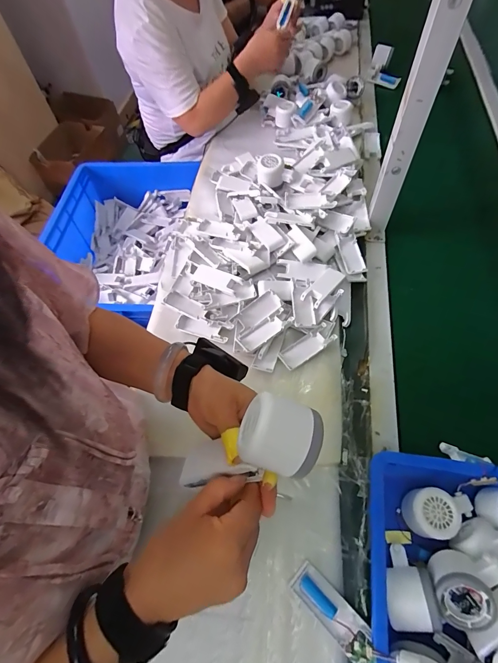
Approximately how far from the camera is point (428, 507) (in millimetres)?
413

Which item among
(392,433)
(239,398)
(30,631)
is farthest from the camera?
(392,433)

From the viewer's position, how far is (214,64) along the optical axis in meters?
0.92

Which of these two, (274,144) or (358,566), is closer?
(358,566)

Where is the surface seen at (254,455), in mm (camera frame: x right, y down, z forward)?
(5, 100, 265)

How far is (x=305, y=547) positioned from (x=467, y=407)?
0.53m

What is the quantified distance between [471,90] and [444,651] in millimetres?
1285

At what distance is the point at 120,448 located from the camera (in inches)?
12.53

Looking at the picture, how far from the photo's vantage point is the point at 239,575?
23.6 centimetres

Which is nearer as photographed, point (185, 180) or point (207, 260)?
point (207, 260)

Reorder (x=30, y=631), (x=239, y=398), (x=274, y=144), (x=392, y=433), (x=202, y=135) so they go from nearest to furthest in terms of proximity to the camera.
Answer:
(x=30, y=631) < (x=239, y=398) < (x=392, y=433) < (x=274, y=144) < (x=202, y=135)

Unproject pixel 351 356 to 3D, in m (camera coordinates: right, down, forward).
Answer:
(0.180, 0.044, 0.576)

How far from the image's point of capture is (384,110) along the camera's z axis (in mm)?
1055

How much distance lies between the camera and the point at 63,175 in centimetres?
181.7

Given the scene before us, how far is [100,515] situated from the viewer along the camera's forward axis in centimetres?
28.3

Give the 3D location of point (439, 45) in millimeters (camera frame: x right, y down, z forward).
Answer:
(257, -386, 447)

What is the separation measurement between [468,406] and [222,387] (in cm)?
66.6

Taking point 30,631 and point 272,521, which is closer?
point 30,631

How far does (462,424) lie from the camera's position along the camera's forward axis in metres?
0.74

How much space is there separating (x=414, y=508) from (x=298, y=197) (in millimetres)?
586

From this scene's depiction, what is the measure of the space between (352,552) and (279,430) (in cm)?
29.8

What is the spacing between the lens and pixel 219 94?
86.0cm

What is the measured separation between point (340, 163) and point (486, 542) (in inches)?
28.53
